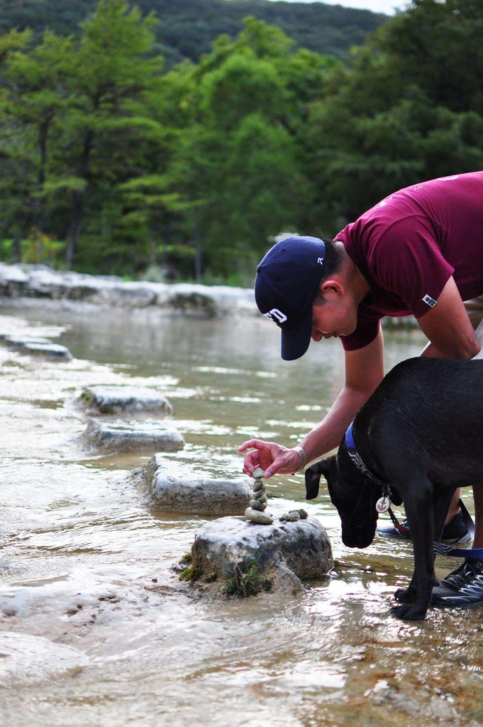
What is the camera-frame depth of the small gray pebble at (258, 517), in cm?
238.9
